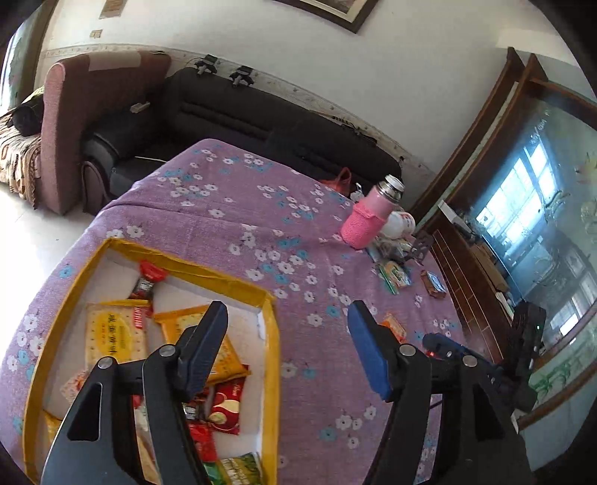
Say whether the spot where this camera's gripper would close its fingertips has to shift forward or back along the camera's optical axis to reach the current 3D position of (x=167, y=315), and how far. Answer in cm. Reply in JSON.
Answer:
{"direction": "forward", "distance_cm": 9.0}

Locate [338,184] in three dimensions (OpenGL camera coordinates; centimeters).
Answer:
(27.0, 31.3, -115.1)

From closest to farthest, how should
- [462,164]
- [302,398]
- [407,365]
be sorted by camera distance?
[407,365], [302,398], [462,164]

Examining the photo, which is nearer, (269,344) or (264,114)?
(269,344)

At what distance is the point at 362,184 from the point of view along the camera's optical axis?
145.8cm

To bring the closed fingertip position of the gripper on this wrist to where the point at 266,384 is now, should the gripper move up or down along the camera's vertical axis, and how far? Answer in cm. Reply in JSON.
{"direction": "down", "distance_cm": 11.1}

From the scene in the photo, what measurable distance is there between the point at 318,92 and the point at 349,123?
32.8cm

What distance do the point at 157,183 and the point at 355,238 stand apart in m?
0.435

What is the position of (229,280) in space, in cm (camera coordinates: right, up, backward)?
(-6.9, -4.3, -26.8)

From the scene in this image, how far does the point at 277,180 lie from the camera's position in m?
0.604

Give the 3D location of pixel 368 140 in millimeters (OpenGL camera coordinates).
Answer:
(603, 771, -1500)

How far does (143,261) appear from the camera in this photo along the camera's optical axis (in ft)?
0.783

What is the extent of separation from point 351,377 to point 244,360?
0.159m

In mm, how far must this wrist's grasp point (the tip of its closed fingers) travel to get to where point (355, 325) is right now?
43

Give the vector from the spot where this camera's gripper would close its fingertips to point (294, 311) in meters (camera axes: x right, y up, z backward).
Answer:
(0.011, -0.063, -0.198)

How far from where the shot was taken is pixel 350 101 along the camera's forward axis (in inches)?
54.94

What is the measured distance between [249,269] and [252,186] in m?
0.252

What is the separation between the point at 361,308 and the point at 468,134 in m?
1.920

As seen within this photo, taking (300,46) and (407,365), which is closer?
(407,365)

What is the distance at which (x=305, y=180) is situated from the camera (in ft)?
2.174

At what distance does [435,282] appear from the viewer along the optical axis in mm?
566

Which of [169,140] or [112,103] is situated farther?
[169,140]

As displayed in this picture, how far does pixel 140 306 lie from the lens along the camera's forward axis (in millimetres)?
205

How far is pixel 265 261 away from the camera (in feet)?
1.229

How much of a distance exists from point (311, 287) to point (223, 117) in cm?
128.0

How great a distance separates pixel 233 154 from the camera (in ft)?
1.981

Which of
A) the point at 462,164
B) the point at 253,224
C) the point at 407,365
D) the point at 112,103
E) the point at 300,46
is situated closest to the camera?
the point at 407,365
